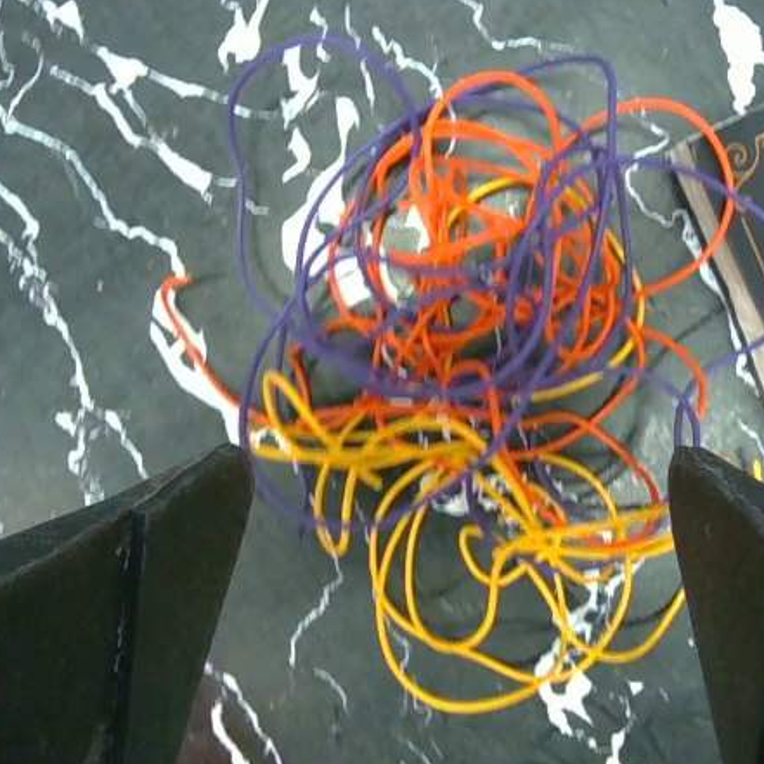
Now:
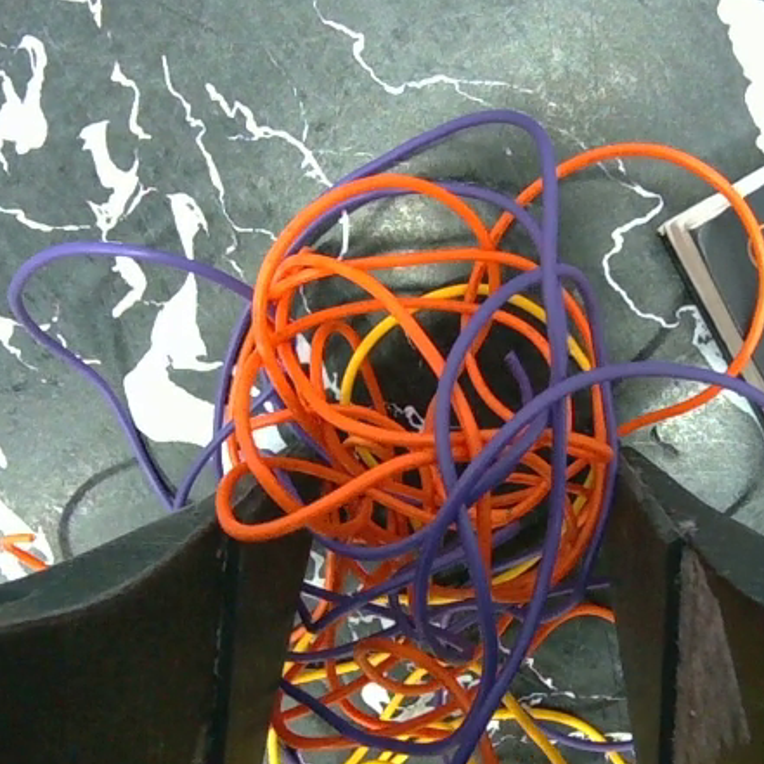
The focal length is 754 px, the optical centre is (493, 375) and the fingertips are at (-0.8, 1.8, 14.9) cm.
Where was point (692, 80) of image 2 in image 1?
[693, 60]
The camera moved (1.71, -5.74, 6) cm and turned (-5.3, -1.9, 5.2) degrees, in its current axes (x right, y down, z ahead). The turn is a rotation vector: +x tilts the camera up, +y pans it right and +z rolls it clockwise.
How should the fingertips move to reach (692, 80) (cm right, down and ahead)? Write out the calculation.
Same point in image 1: (693, 60)
Lens distortion: small
Without the rotation = (693, 60) rotated by (5.3, 1.9, -5.2) degrees = (696, -48)
Disparity in y = -48 - 80 = -128 px
Pixels from centre = -48 - 375 = -423 px
Depth = (focal length × move down - pixels from centre × move ahead) / disparity = (754 × (-5.74) - (-423) × 6) / (-128) = (-4327.96 - (-2538)) / (-128) = -1789.96 / (-128) = 14.0 cm
Right of the camera = (x - centre x) × depth / focal length = (692 - 493) × 14.0 / 754 = 3.7 cm
Down from the camera = (y - centre y) × depth / focal length = (80 - 375) × 14.0 / 754 = -5.5 cm
From the fingertips = (right, down, depth) - fingertips = (3.7, -5.5, 14.0) - (-0.8, 1.8, 14.9) = (4.5, -7.3, -0.9) cm
Would closing now pinch that exact spot? no
